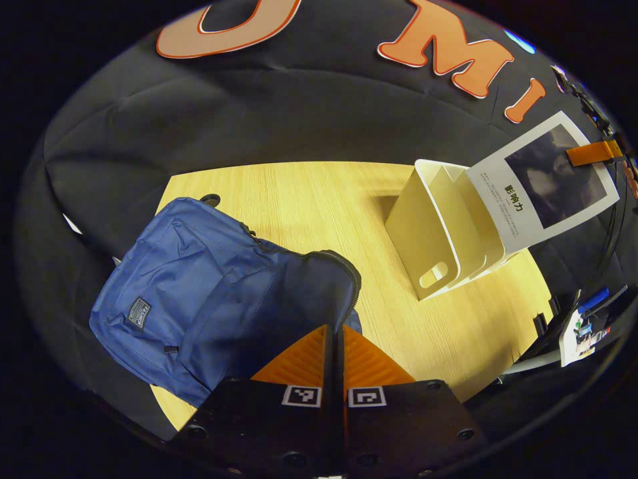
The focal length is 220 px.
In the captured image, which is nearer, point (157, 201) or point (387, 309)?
point (387, 309)

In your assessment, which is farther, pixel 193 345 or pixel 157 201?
pixel 157 201

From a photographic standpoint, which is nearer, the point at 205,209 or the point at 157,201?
the point at 205,209

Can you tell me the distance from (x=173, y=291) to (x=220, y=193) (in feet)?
1.103

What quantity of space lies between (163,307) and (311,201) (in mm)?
408

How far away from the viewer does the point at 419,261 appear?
1.234 ft

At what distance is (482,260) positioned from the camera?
301 mm

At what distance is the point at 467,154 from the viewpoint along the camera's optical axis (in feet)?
1.831

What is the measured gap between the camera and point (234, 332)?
0.231 meters

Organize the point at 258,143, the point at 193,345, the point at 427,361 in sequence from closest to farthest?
the point at 193,345 < the point at 427,361 < the point at 258,143

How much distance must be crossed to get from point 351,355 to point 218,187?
1.782 ft

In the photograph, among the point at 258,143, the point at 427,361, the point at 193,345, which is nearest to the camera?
the point at 193,345

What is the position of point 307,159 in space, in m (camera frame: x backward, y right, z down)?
(-0.588, -0.036, -0.267)

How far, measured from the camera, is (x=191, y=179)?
509mm

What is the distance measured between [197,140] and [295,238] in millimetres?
383

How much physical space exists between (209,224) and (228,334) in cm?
18.2

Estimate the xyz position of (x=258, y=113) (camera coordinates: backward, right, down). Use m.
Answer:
(-0.390, -0.140, -0.325)

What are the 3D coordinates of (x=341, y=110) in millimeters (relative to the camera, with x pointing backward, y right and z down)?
(-417, 50, -351)

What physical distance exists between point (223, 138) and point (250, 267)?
38.8 centimetres

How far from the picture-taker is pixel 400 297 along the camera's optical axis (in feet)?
1.252

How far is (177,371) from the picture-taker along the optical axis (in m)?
0.175

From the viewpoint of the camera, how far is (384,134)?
0.515 m

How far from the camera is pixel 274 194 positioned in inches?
19.99
